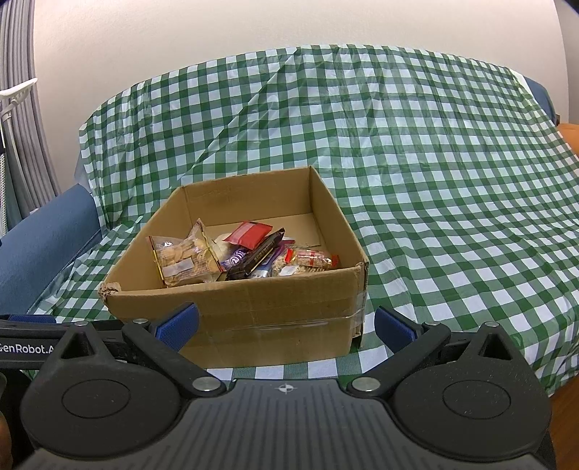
Looking at the dark chocolate bar at (259, 259) and the checked cloth at (452, 217), the camera sits closer to the dark chocolate bar.
Checking the point at (479, 126) against the red packet at (252, 233), the one with less depth is the red packet at (252, 233).
Of the open cardboard box at (253, 307) and the point at (148, 256), the shallower in depth is the open cardboard box at (253, 307).
The straight-line distance between the red packet at (252, 233) and the open cardboard box at (253, 307) is 9 inches.
Of the point at (422, 244) and the point at (447, 103), the shallower in depth is the point at (422, 244).
